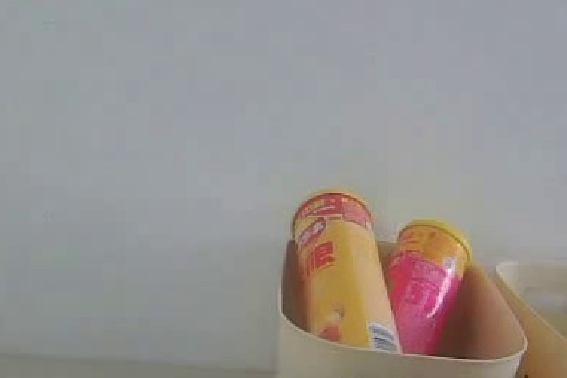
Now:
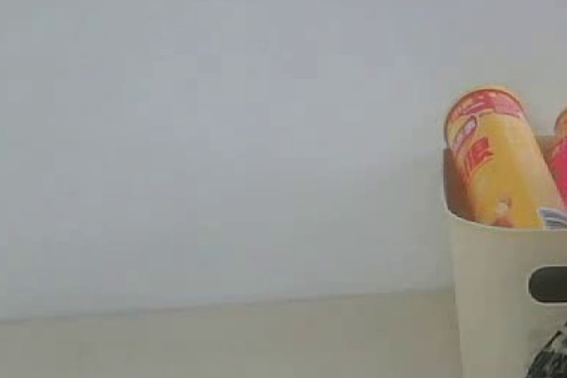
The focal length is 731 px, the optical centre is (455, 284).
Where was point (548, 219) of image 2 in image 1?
[375, 336]
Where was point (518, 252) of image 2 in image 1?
[342, 366]
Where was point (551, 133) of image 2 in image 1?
[393, 241]
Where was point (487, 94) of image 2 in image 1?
[339, 199]
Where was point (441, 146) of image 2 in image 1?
[286, 237]
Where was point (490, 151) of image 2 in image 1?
[333, 256]
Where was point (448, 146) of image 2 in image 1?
[293, 239]
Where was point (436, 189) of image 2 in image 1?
[275, 275]
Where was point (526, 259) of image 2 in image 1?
[348, 374]
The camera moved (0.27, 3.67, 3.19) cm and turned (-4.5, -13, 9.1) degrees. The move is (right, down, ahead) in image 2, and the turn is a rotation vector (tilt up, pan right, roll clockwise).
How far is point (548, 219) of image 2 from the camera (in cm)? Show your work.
Same point in image 1: (375, 336)
Lens distortion: small
Without the rotation = (375, 336) rotated by (4.5, 13, -9.1) degrees = (546, 277)
Parallax in y = 277 - 219 = 58 px
Pixels from centre = 277 - 284 = -7 px
Depth = (focal length * move down - pixels from centre * move ahead) / parallax = (731 * 3.67 - (-7) * 3.19) / 58 = (2682.77 - (-22.33)) / 58 = 2705.1 / 58 = 46.6 cm
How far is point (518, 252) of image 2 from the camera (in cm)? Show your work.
Same point in image 1: (342, 366)
Lens distortion: small
Without the rotation = (342, 366) rotated by (4.5, 13, -9.1) degrees = (518, 311)
Parallax in y = 311 - 252 = 59 px
Pixels from centre = 311 - 284 = 27 px
Depth = (focal length * move down - pixels from centre * move ahead) / parallax = (731 * 3.67 - 27 * 3.19) / 59 = (2682.77 - 86.13) / 59 = 2596.64 / 59 = 44.0 cm
